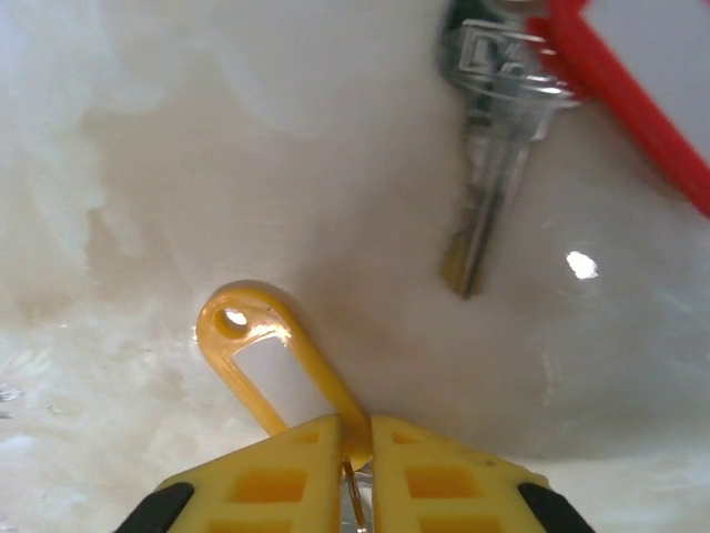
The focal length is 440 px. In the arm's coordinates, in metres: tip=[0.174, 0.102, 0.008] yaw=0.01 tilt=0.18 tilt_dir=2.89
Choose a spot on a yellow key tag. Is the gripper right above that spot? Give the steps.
Yellow key tag: pixel (255, 343)
Where the gripper would land: (359, 430)
Gap right in the picture ≈ -0.021 m
Gap up in the picture ≈ 0.020 m
Picture right, in the arm's axes = (cos(yaw), sin(yaw)) = (cos(0.01), sin(0.01)) = (1.000, 0.010)
Picture up, in the arm's axes = (-sin(yaw), cos(yaw)) = (-0.010, 1.000)
Move = gap right × picture right + gap up × picture up = -0.021 × (1.000, 0.010) + 0.020 × (-0.010, 1.000) = (-0.021, 0.020) m
New position = tip + move = (0.174, 0.102) + (-0.021, 0.020) = (0.153, 0.122) m
Distance to move = √((-0.021)² + 0.020²) = 0.029 m
Lined up (within 0.02 m)? 0.029 ≥ 0.02, so no
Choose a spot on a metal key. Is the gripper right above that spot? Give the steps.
Metal key: pixel (489, 60)
Where the gripper would land: (359, 430)
Gap right in the picture ≈ 0.020 m
Gap up in the picture ≈ 0.072 m
Picture right, in the arm's axes = (cos(yaw), sin(yaw)) = (cos(0.01), sin(0.01)) = (1.000, 0.010)
Picture up, in the arm's axes = (-sin(yaw), cos(yaw)) = (-0.010, 1.000)
Move = gap right × picture right + gap up × picture up = 0.020 × (1.000, 0.010) + 0.072 × (-0.010, 1.000) = (0.019, 0.072) m
New position = tip + move = (0.174, 0.102) + (0.019, 0.072) = (0.193, 0.174) m
Distance to move = √(0.019² + 0.072²) = 0.074 m
Lined up (within 0.02 m)? 0.074 ≥ 0.02, so no
